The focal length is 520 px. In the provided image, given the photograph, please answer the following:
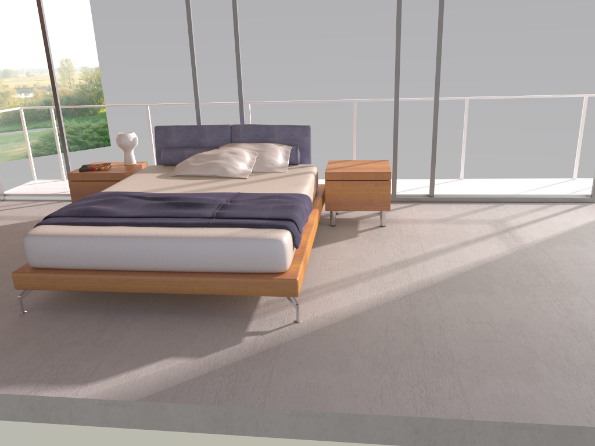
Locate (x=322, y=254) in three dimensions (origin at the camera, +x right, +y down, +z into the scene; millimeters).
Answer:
(213, 273, 4440)

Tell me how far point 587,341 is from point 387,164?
2.61m

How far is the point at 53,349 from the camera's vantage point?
313 centimetres

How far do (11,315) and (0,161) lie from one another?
20992mm

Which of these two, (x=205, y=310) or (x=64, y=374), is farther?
(x=205, y=310)

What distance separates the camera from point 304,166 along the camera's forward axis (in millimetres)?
5171

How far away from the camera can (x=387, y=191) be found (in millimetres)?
4904

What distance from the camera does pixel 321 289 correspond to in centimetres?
379

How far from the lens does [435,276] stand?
3.95 m

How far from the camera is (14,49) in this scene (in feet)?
68.9

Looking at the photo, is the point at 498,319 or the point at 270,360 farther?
the point at 498,319

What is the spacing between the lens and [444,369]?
280 centimetres

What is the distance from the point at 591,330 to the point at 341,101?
405 cm

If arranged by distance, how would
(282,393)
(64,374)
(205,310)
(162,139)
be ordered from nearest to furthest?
(282,393), (64,374), (205,310), (162,139)

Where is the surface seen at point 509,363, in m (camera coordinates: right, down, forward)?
(1.17, 0.77, 2.83)

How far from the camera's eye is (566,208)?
5437 millimetres

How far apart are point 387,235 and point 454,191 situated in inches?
60.0

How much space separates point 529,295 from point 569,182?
323cm

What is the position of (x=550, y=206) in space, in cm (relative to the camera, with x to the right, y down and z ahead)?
(272, -18, 553)

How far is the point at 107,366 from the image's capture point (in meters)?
2.93

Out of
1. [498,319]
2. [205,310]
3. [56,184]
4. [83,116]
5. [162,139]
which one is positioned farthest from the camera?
[83,116]

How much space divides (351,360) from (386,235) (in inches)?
82.9

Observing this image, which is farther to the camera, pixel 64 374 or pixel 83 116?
pixel 83 116
